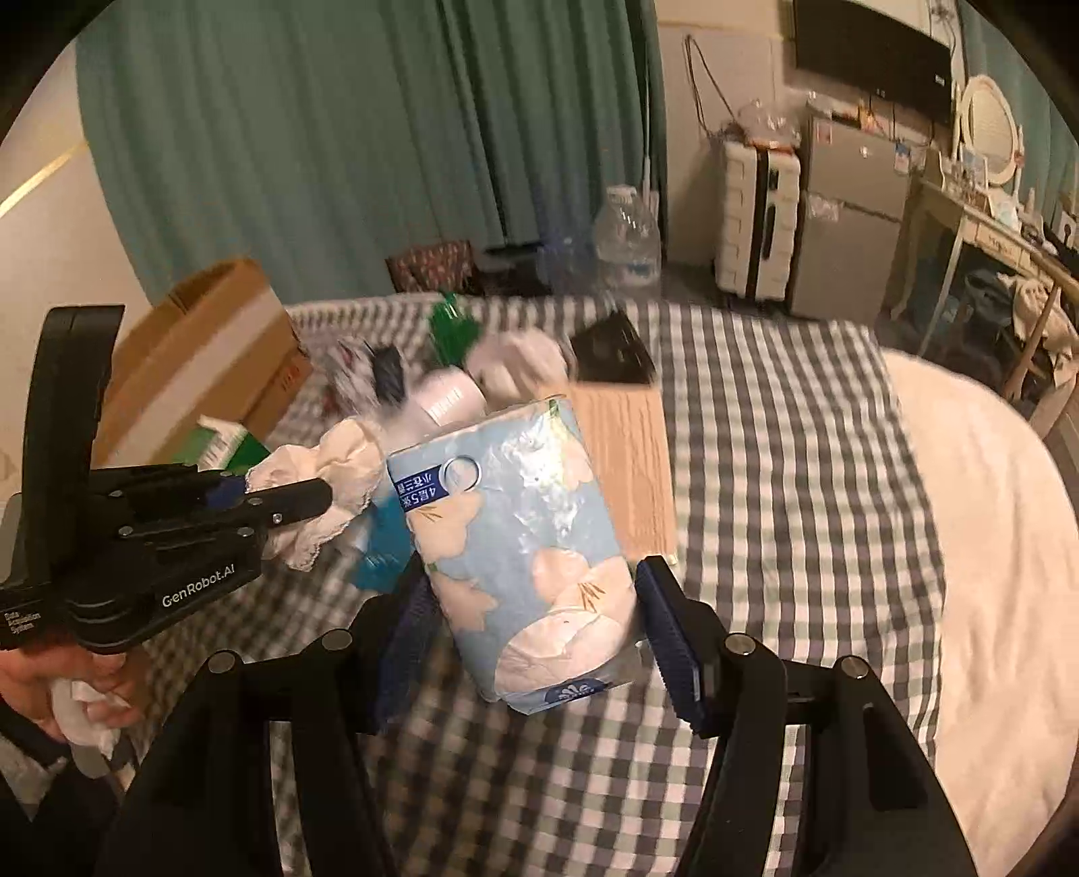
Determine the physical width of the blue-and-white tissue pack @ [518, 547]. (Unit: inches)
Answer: 1.8 in
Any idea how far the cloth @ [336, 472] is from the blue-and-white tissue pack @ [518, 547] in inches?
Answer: 5.0 in
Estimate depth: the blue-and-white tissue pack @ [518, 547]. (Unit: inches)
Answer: 3.7 in
